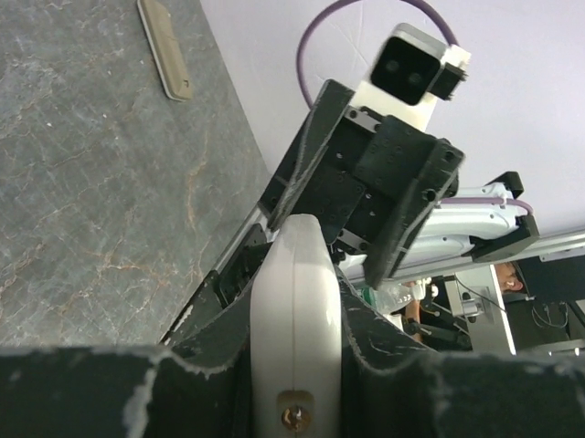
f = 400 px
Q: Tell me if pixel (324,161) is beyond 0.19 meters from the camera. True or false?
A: true
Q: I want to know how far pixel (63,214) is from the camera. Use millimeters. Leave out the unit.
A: 329
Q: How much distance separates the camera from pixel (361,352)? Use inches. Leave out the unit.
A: 2.8
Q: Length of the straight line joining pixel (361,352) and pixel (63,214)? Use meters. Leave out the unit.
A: 0.328
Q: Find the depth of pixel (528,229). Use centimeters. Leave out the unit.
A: 46.9
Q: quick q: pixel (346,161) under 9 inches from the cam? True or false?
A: false
